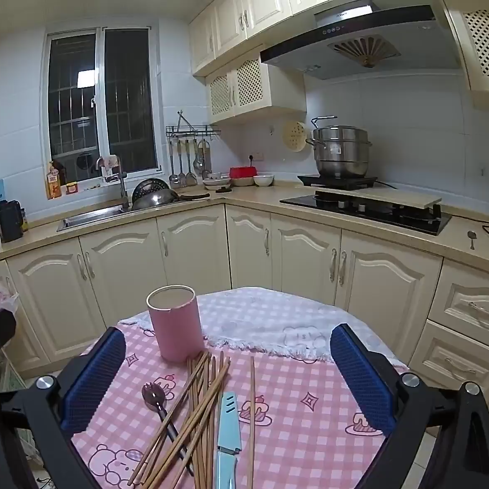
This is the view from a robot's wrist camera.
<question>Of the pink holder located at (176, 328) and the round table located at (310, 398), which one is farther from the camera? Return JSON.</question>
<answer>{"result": "pink holder"}</answer>
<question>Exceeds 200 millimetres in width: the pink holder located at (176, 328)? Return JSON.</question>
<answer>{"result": false}</answer>
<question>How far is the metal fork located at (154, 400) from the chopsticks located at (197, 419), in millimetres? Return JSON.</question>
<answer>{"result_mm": 73}</answer>
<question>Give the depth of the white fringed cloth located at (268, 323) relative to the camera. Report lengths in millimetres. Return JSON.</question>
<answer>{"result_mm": 483}</answer>
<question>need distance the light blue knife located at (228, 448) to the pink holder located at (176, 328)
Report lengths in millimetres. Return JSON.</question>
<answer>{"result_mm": 197}</answer>
